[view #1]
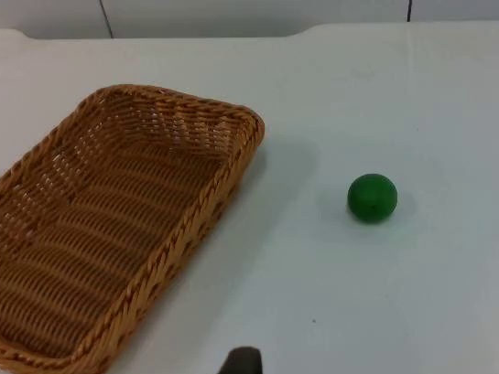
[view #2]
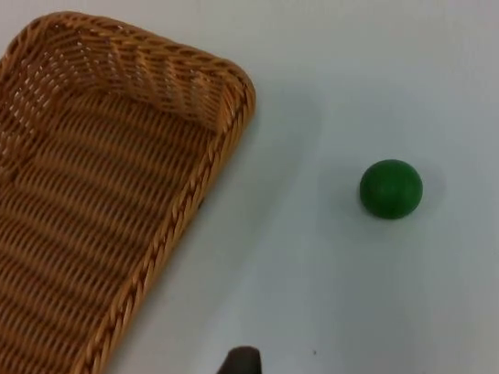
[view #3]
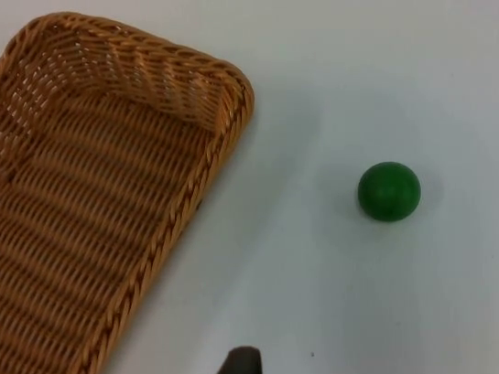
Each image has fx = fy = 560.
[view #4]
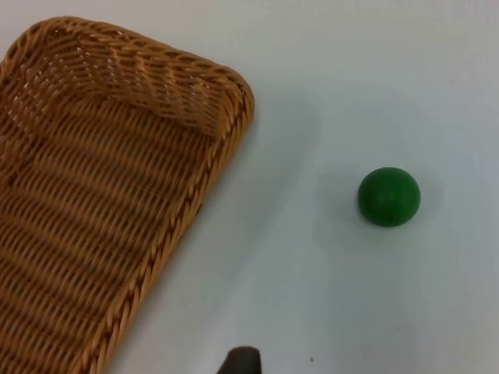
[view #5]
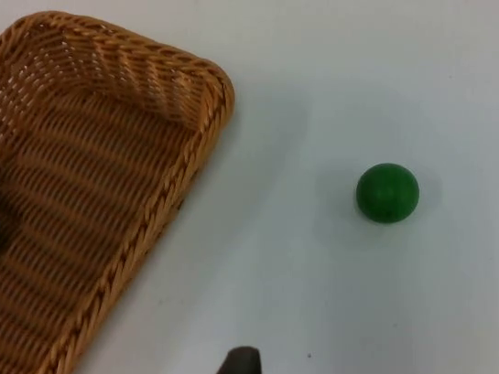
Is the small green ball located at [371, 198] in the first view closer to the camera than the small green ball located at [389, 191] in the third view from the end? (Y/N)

N

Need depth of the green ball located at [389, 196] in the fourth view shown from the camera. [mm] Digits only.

382

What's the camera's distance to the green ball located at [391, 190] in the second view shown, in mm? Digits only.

382

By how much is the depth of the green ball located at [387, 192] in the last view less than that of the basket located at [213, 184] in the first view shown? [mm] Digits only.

76

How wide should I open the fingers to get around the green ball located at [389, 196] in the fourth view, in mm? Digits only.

44

